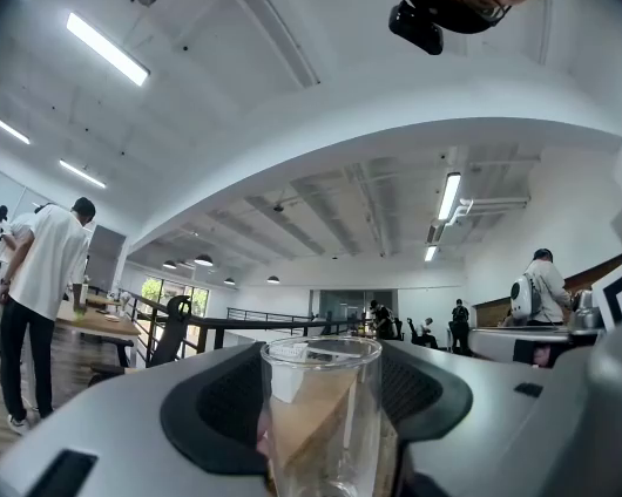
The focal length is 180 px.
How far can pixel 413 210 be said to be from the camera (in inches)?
147.56

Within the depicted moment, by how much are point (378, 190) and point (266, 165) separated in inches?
106.64

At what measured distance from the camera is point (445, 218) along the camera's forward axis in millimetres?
2792

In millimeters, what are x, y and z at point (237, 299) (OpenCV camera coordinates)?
(-3628, 2488, 8177)

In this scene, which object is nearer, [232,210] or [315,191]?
[315,191]

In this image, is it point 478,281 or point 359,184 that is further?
point 478,281

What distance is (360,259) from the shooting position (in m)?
6.98

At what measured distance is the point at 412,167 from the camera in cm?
263.4

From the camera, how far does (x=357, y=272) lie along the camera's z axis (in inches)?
270.86

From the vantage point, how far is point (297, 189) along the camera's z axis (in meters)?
3.67

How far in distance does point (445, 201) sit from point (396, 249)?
377.9 centimetres

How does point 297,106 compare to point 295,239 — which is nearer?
point 297,106

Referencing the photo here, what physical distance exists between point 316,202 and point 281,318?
552.7 cm

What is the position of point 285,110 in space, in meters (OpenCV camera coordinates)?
(-0.298, -1.571, 1.731)

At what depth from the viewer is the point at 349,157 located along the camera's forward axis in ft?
3.81

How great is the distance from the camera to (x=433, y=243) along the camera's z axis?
4026mm

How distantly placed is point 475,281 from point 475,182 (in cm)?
393.1
